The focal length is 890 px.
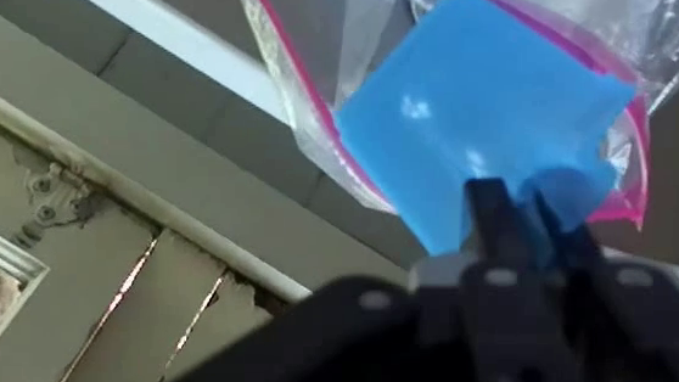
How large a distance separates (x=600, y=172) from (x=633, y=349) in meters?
0.057

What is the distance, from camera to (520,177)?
0.165 m

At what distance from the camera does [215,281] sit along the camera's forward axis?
601 millimetres

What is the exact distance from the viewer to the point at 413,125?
6.91 inches

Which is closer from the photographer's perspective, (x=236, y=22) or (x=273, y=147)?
(x=236, y=22)

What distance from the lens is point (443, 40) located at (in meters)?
0.178

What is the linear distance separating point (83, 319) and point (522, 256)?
46.5cm

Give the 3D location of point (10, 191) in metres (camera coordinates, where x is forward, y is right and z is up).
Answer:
(0.573, -0.210, 0.000)

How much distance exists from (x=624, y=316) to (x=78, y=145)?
47.3 centimetres

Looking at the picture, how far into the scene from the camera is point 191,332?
58.7 centimetres

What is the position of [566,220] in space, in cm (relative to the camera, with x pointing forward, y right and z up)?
(15.0, 3.8, -0.5)

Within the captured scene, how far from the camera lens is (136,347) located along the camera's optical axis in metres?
0.573

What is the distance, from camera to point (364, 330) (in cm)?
11.3

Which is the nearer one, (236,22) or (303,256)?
(236,22)

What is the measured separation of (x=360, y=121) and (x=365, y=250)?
401 mm

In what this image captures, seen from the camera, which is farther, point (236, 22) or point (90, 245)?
point (90, 245)

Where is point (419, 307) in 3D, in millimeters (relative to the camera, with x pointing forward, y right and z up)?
(127, 11, -16)

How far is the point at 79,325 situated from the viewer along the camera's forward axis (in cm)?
55.5

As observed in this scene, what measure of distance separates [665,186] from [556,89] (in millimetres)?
209

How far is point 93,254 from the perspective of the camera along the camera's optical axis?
575 millimetres
